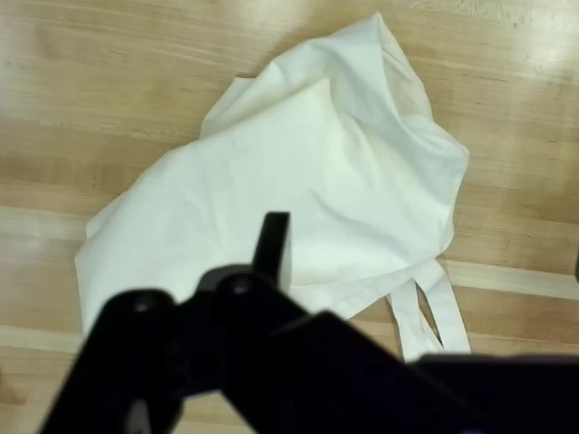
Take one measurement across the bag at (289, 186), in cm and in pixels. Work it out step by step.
Actual size ≈ 22.7 cm
Opposite edges: (129, 188), (460, 185)
Size in pixels = √((460 − 129)² + (188 − 185)²) = 331 px
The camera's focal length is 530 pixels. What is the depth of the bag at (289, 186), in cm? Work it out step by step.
Distance = focal length × actual size ÷ size in pixels = 530 × 22.7 ÷ 331 = 36.3 cm
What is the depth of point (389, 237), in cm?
37.2
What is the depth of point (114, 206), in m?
0.40
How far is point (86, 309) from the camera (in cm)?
35.8
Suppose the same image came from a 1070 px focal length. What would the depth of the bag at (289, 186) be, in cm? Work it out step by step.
Distance = focal length × actual size ÷ size in pixels = 1070 × 22.7 ÷ 331 = 73.4 cm
